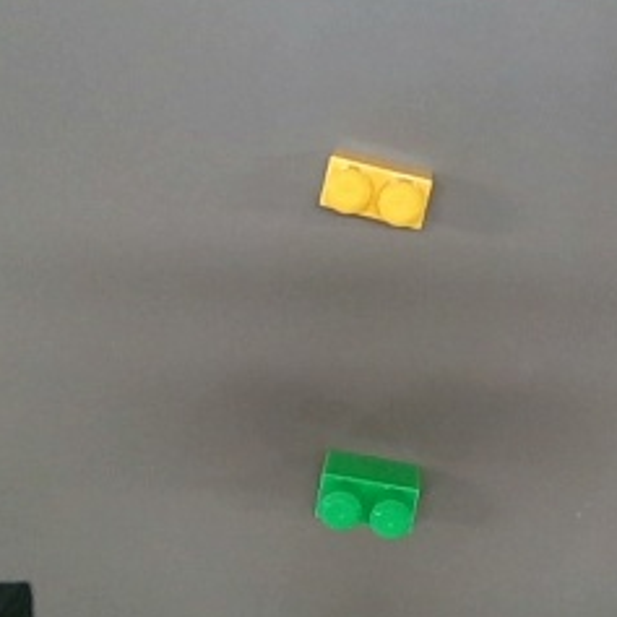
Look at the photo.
The estimate for the length of the green brick is 62 millimetres.
The distance from the yellow block at column 360, row 188 to the green brick at column 373, row 490 is 192 millimetres.
Width-wise, the green brick comes in at 42 millimetres.
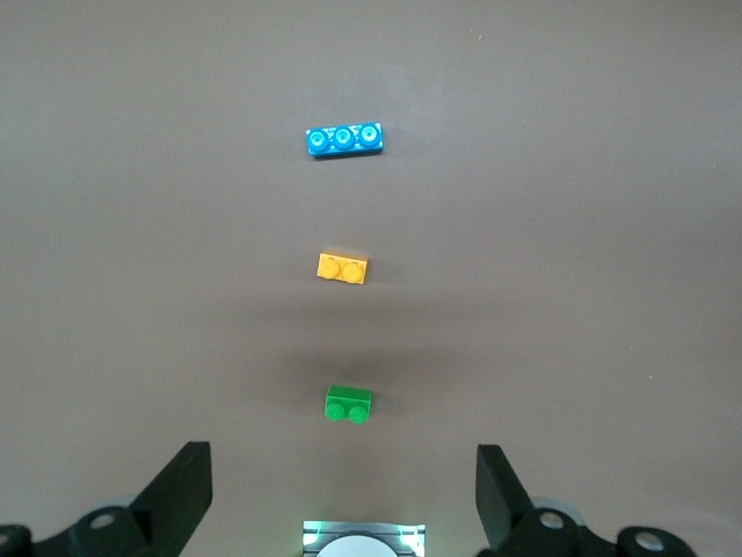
The estimate for the length of the blue three-stud brick at column 354, row 138 is 91 millimetres.
The distance from the blue three-stud brick at column 354, row 138 to the green brick at column 349, row 403 is 353 millimetres.
Width-wise, the blue three-stud brick at column 354, row 138 comes in at 35 millimetres.
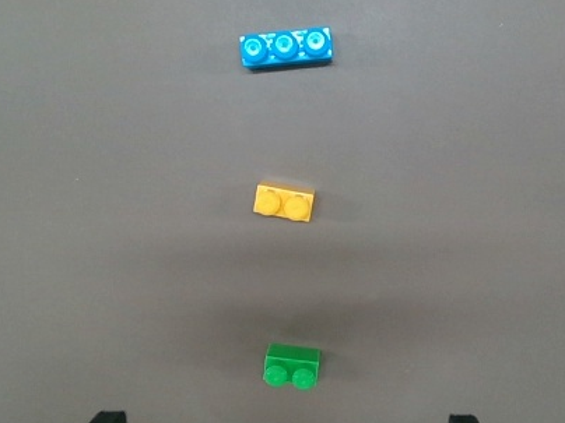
The distance from the green brick at column 294, row 365 to the yellow block at column 284, row 201 is 191 millimetres.
